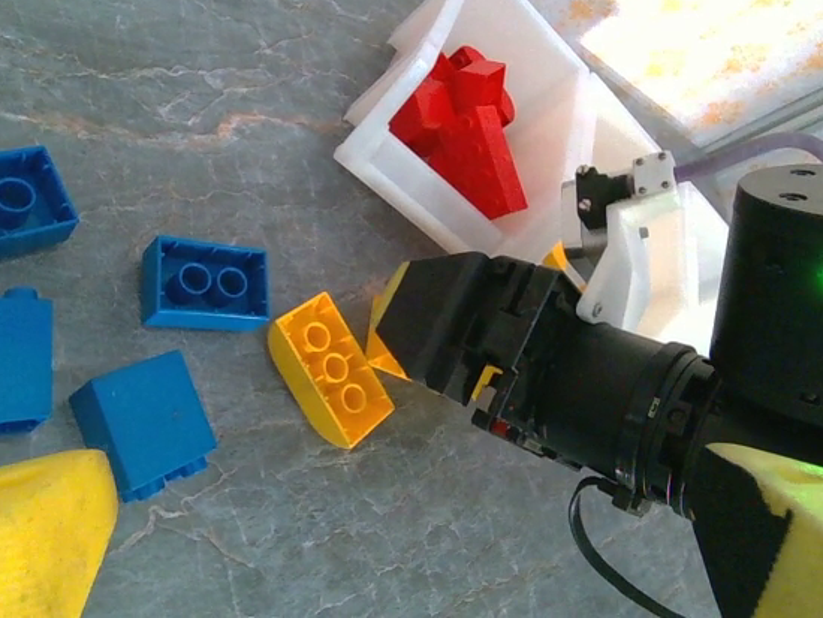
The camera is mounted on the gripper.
(1) Suppose the curved yellow brick near (319, 359) gets packed so it sits right over the blue brick near (6, 198). In the photo, does the curved yellow brick near (319, 359) move left or right?
a. left
b. right
Solution: a
(2) Pushing the blue brick near (6, 198) leftward: does that bring it nearer the image centre?
a. no
b. yes
Solution: a
(3) If a printer prints this photo starting from its bottom edge, which of the blue brick near (6, 198) or the curved yellow brick near (319, 359) gets printed first?
a. the curved yellow brick
b. the blue brick
Solution: a
